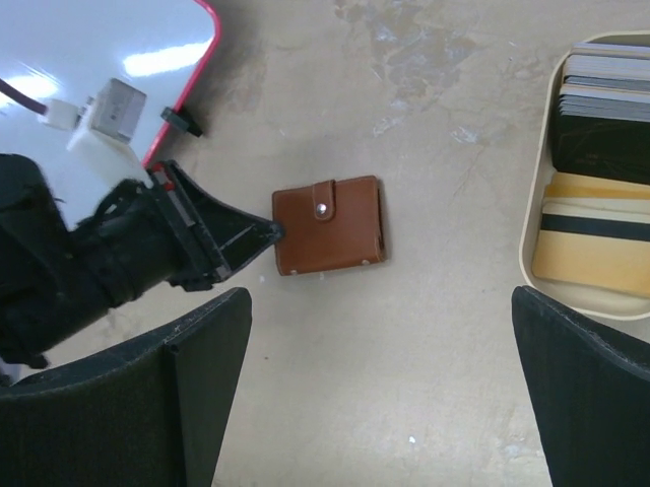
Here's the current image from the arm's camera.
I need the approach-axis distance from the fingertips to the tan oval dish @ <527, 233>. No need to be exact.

12cm

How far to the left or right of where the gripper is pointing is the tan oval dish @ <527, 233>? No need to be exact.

10cm to the right

